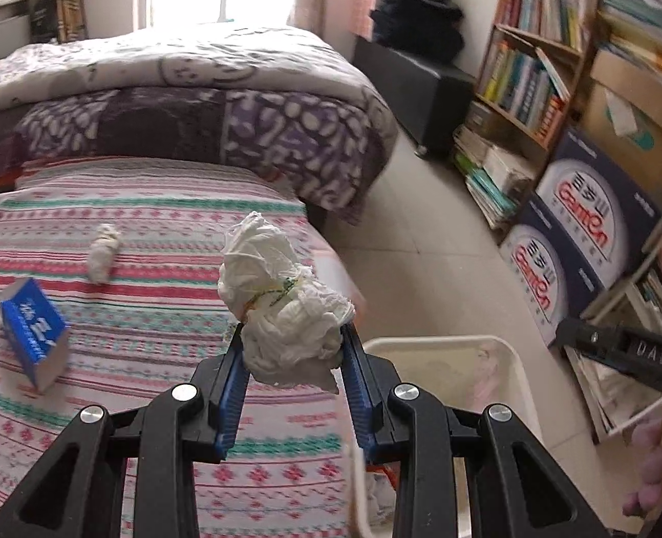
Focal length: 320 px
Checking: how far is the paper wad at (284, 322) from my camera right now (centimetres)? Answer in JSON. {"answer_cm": 10.9}
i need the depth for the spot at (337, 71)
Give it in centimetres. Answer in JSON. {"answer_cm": 59.5}
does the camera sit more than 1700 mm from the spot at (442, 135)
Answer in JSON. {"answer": false}
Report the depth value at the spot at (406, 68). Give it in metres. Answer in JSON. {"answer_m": 1.230}
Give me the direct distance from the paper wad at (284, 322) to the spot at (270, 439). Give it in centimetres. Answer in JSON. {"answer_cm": 17.9}
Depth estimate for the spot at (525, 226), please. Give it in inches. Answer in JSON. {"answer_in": 31.7}
